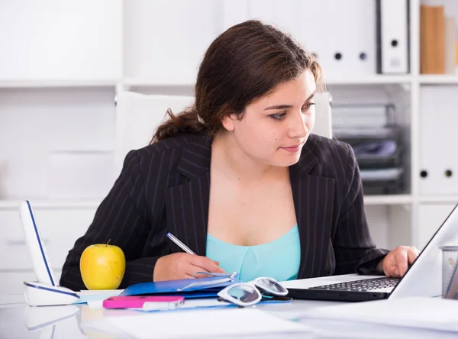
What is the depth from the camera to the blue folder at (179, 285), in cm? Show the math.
Opposite edges: (119, 294), (238, 280)
Physical size across the view: about 18.3 cm
Size in the image = sqrt((238 - 119)^2 + (294 - 280)^2) = 120 px
Focal length: about 1070 px
Depth = focal length * physical size / size in the image = 1070 * 18.3 / 120 = 163.2 cm
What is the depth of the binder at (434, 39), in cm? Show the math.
Opposite edges: (432, 6), (432, 74)
Physical size across the view: about 19.6 cm
Size in the image = 74 - 6 = 68 px
Depth = focal length * physical size / size in the image = 1070 * 19.6 / 68 = 308.4 cm
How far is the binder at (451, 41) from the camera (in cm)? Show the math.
Opposite edges: (451, 17), (451, 73)
Physical size across the view: about 16.3 cm
Size in the image = 73 - 17 = 56 px
Depth = focal length * physical size / size in the image = 1070 * 16.3 / 56 = 311.4 cm
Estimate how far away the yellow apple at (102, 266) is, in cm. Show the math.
Opposite edges: (101, 243), (101, 290)
Physical size across the view: about 7.8 cm
Size in the image = 290 - 243 = 47 px
Depth = focal length * physical size / size in the image = 1070 * 7.8 / 47 = 177.6 cm
